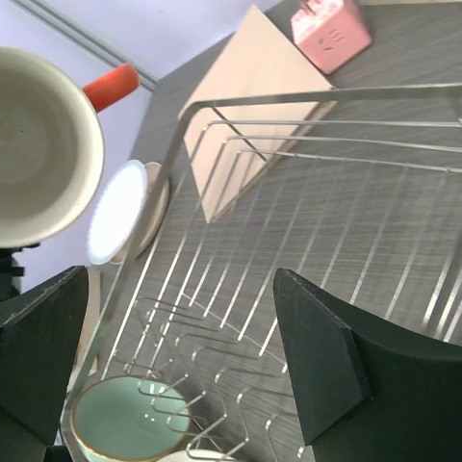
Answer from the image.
Prompt: Drag the mid-desk dish rack at x=373, y=207 horizontally toward the nearest side edge of the frame. Which of its sides is at the front, right or left?
1: left 2: right
Response: 2

Prompt: In a left-to-right mirrored copy of this picture, which half holds the part of the mid-desk dish rack at x=373, y=207: right or left?
1: left 2: right
Response: 1

